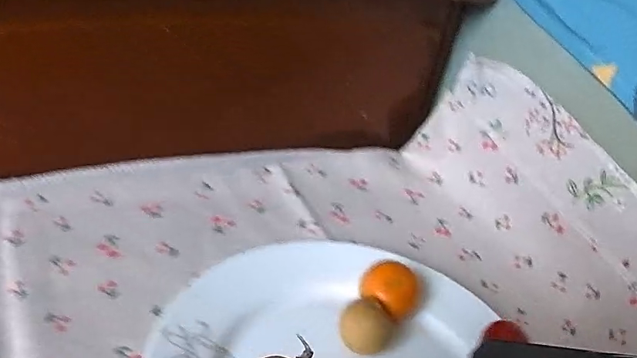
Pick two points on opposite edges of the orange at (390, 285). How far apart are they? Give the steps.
Real span ≈ 3.3 cm
Edges: (367, 269), (417, 303)
Span in the image = √((417 − 367)² + (303 − 269)²) = 60 px
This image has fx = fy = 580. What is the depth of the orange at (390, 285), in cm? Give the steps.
Depth = focal length × real span / span in the image = 580 × 3.3 / 60 = 31.9 cm
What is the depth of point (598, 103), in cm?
32.4
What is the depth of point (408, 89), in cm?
43.4
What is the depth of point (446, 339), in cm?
30.9
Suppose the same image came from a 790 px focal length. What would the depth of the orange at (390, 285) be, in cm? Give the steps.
Depth = focal length × real span / span in the image = 790 × 3.3 / 60 = 43.5 cm
